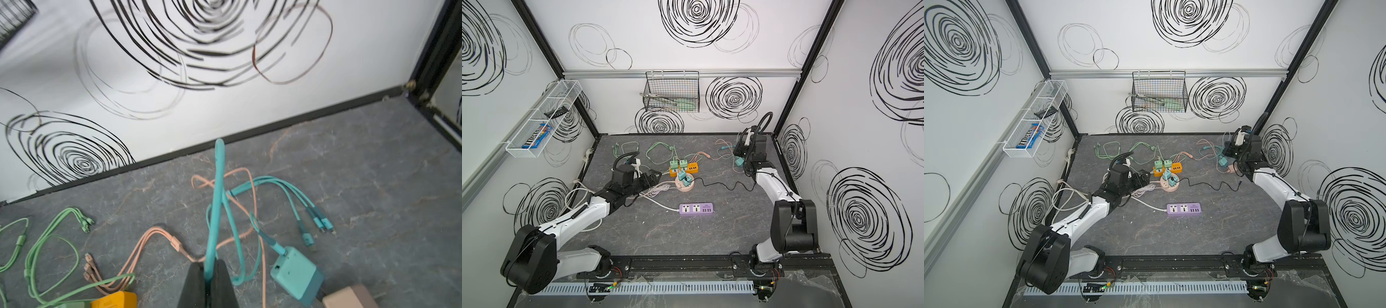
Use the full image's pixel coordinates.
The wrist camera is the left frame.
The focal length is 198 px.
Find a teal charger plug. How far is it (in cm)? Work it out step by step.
Pixel: (295, 274)
Edge pixels: (286, 291), (310, 261)
Apparent size = √((310 - 286)² + (291 - 261)²) = 38 px
Physical size ≈ 4.3 cm
Depth = focal length × physical size / apparent size = 198 × 4.3 / 38 = 22.4 cm
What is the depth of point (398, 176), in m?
0.275
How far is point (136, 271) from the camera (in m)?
0.339
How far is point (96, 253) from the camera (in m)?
0.391
